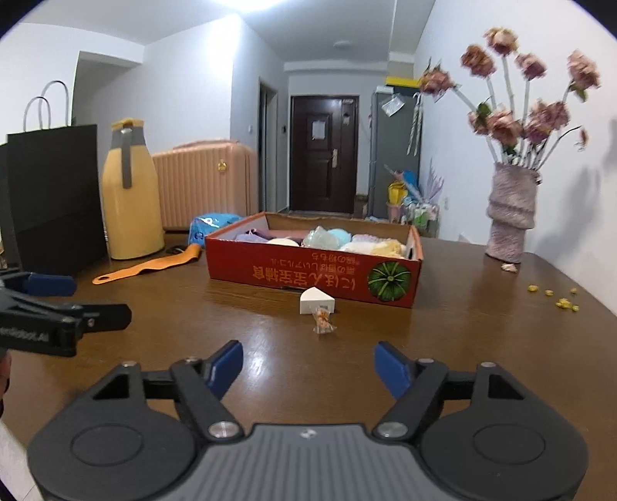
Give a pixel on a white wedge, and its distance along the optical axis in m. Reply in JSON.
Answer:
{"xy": [316, 303], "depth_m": 0.360}

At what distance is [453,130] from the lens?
63.04 inches

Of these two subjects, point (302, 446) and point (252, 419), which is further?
point (252, 419)

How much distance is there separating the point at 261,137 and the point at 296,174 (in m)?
1.275

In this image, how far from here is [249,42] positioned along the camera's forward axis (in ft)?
8.213

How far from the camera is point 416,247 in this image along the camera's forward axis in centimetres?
42.3

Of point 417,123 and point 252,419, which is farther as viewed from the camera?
point 417,123

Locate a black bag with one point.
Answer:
(54,193)

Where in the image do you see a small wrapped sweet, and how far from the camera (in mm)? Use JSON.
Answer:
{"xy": [323, 322], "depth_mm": 323}

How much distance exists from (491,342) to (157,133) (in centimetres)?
362.1

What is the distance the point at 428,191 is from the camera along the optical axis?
237.3cm

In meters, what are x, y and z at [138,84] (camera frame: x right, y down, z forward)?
(-2.153, -2.434, 2.492)

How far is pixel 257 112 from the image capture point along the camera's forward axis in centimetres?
322.5

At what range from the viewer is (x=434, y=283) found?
1.522 feet

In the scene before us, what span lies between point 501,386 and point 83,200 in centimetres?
73.8

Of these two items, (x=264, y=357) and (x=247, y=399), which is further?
(x=264, y=357)

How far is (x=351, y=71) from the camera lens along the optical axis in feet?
12.638

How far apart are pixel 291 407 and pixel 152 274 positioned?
392 mm

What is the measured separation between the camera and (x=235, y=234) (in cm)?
51.6

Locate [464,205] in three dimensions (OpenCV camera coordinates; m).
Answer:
(0.908, -0.434, 1.472)
